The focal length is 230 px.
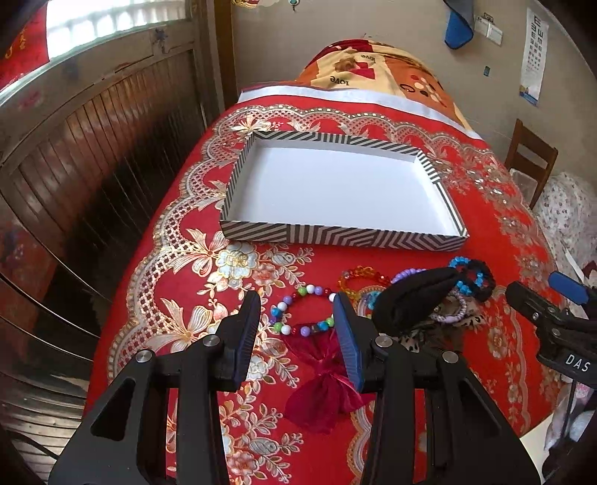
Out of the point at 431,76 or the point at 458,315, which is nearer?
the point at 458,315

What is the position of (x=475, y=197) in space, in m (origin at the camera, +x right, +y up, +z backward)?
(0.373, 0.098, -0.364)

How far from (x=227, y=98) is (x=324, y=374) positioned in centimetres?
89.2

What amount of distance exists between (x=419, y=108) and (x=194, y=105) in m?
0.645

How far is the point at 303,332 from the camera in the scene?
0.199 m

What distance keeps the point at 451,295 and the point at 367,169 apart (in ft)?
0.816

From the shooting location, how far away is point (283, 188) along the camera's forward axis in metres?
0.335

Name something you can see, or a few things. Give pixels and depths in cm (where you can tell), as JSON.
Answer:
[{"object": "multicoloured bead bracelet", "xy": [303, 293]}, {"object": "orange bracelet", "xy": [360, 274]}, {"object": "wooden panel wall", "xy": [93, 157]}, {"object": "dark red bow", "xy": [323, 392], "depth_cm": 16.9}]

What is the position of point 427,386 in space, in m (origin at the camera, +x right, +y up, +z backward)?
(0.048, -0.052, -0.062)

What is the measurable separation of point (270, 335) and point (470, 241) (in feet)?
1.085

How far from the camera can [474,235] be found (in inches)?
11.88

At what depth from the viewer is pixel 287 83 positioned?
48.2 centimetres

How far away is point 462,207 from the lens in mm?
341

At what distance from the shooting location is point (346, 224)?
0.300 metres

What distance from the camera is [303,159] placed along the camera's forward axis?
38.2 cm

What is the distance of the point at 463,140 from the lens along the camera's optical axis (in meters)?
0.459

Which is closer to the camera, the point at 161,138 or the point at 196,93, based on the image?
the point at 161,138
